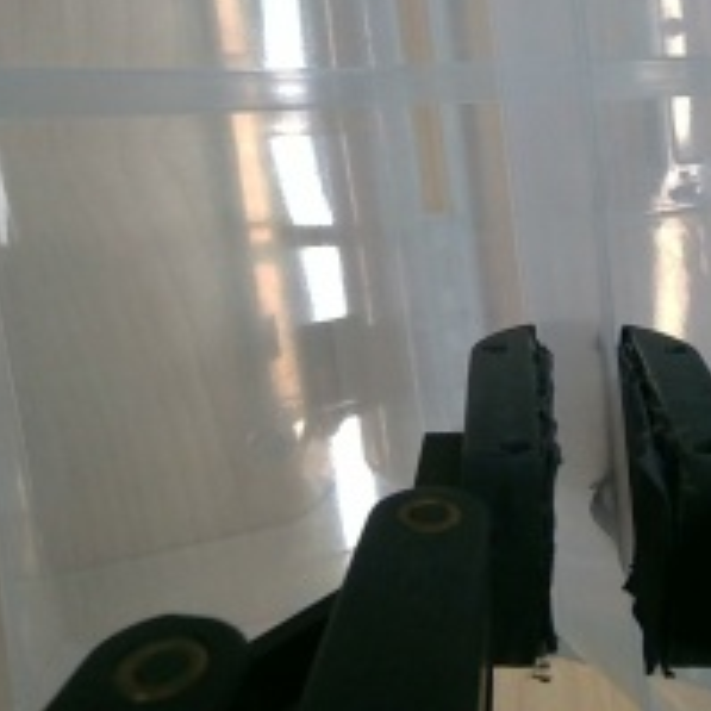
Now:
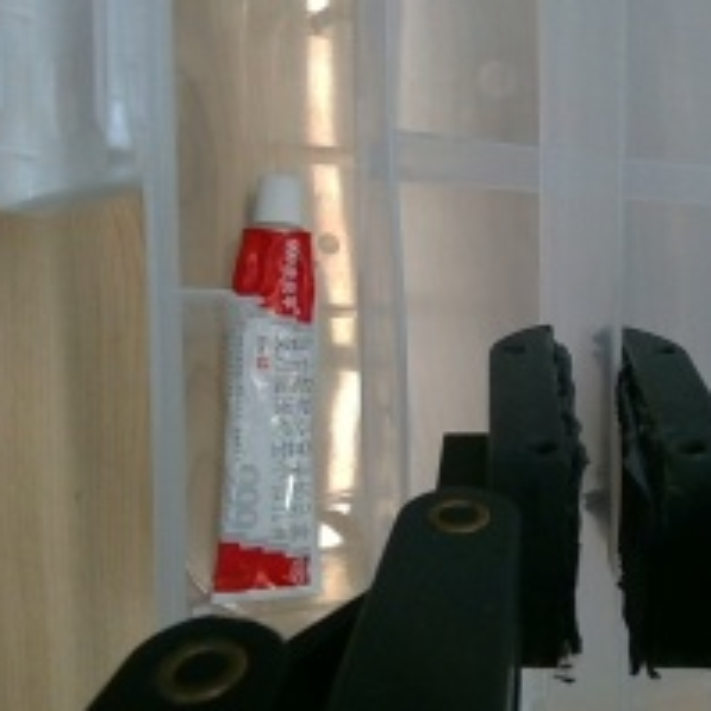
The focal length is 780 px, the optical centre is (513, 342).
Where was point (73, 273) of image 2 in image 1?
out of view
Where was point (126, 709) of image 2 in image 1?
on the gripper
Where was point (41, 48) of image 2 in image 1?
out of view
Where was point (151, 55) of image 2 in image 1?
out of view
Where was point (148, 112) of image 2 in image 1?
out of view
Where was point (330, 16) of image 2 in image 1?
out of view
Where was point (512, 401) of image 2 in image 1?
on the gripper
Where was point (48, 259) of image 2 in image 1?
out of view
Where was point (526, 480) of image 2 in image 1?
on the gripper
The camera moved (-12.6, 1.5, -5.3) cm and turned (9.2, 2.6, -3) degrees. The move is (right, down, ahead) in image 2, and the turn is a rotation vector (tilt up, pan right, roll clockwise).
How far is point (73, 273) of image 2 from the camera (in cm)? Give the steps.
Same point in image 1: out of view, so can't triangulate
Depth ~ 23.6 cm
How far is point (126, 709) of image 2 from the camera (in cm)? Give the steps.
Same point in image 1: it moves with the camera, so can't triangulate
Depth ~ 5.2 cm
